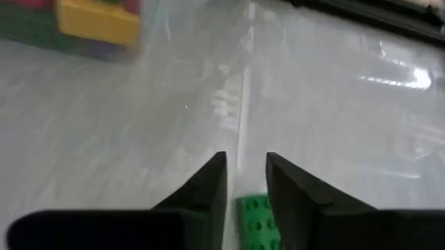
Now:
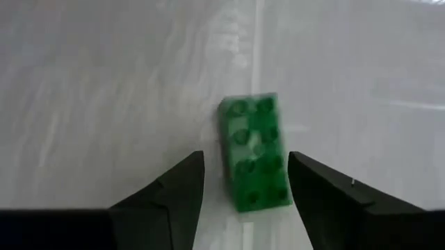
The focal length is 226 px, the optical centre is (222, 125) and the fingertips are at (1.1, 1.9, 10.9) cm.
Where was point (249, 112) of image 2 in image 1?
[259, 208]
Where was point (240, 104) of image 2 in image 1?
[253, 202]
